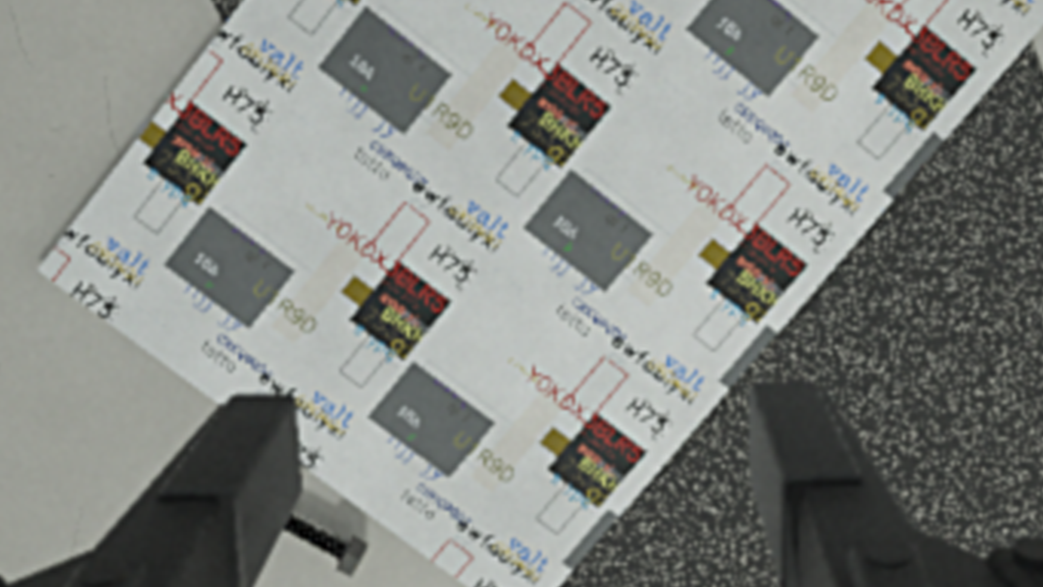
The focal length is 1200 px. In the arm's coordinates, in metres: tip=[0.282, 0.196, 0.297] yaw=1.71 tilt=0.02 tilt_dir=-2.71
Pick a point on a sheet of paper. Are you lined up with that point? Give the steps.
Sheet of paper: pixel (561, 99)
Spot straight below the gripper: (566, 152)
Error right in the image ≈ -0.001 m
Error up in the image ≈ 0.018 m
Image right, in the arm's axes = (cos(yaw), sin(yaw)) = (cos(1.71), sin(1.71)) = (-0.139, 0.990)
Image up, in the arm's axes = (-sin(yaw), cos(yaw)) = (-0.990, -0.139)
Move = error right * image right + error up * image up = -0.001 * (-0.139, 0.990) + 0.018 * (-0.990, -0.139) = (-0.018, -0.003) m
Goal = tip + move = (0.282, 0.196) + (-0.018, -0.003) = (0.264, 0.193) m
Distance to move = sqrt((-0.018)^2 + (-0.003)^2) = 0.018 m
Lined up (within 0.02 m)? 0.018 < 0.02, so yes
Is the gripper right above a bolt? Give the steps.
Bolt: pixel (328, 545)
Spot straight below the gripper: (566, 152)
Error right in the image ≈ -0.085 m
Error up in the image ≈ -0.137 m
Image right, in the arm's axes = (cos(yaw), sin(yaw)) = (cos(1.71), sin(1.71)) = (-0.139, 0.990)
Image up, in the arm's axes = (-sin(yaw), cos(yaw)) = (-0.990, -0.139)
Move = error right * image right + error up * image up = -0.085 * (-0.139, 0.990) + (-0.137) * (-0.990, -0.139) = (0.147, -0.065) m
Goal = tip + move = (0.282, 0.196) + (0.147, -0.065) = (0.429, 0.131) m
Distance to move = sqrt(0.147^2 + (-0.065)^2) = 0.161 m
Lined up (within 0.02 m)? 0.161 >= 0.02, so no
